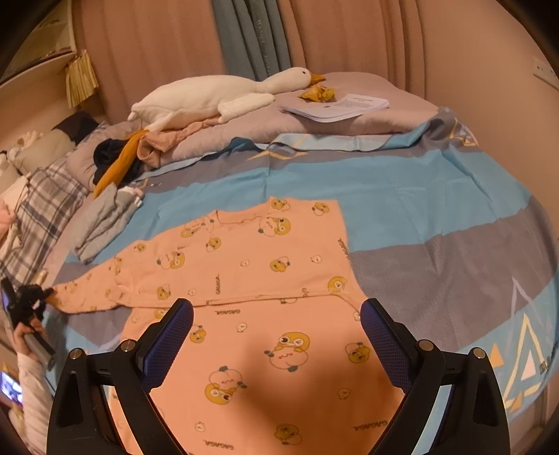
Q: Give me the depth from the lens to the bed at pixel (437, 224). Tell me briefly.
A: Approximately 271 mm.
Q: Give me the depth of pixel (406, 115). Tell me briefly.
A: Approximately 459 mm.
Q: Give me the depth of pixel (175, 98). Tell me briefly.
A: Approximately 585 mm.
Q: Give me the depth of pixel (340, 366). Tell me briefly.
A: Approximately 183 mm.
